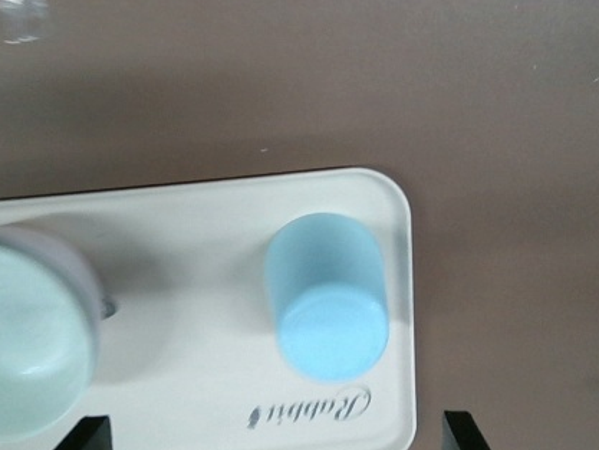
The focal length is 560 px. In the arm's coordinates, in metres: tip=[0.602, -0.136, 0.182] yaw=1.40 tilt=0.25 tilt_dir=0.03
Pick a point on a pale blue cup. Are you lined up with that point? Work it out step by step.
Pale blue cup: at (341, 292)
Where the gripper would land: (280, 213)
Gap right in the picture ≈ 0.027 m
Gap up in the picture ≈ -0.005 m
Picture right, in the arm's axes = (cos(yaw), sin(yaw)) = (cos(1.40), sin(1.40)) = (0.170, 0.985)
Picture up, in the arm's axes = (-sin(yaw), cos(yaw)) = (-0.985, 0.170)
Move = gap right × picture right + gap up × picture up = 0.027 × (0.170, 0.985) + (-0.005) × (-0.985, 0.170) = (0.010, 0.026) m
Target = tip + move = (0.602, -0.136) + (0.010, 0.026) = (0.612, -0.110) m
Distance to move = √(0.010² + 0.026²) = 0.028 m
Lined up (within 0.02 m)? 0.028 ≥ 0.02, so no
